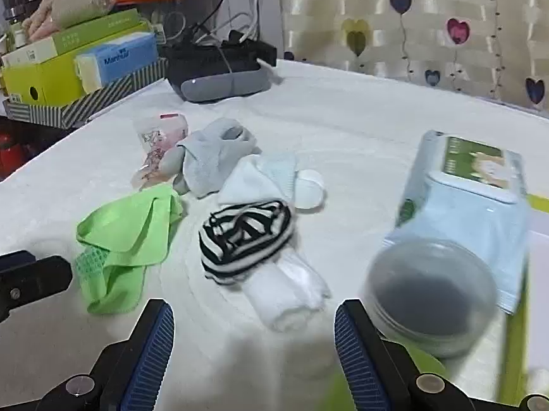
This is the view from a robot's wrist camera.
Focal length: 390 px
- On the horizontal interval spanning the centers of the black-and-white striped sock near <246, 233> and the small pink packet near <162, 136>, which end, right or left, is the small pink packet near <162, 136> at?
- Left
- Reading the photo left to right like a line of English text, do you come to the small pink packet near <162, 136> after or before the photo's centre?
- Before
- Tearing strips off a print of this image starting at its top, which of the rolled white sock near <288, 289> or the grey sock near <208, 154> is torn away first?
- The grey sock
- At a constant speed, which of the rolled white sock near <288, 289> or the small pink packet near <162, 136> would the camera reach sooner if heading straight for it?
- The rolled white sock
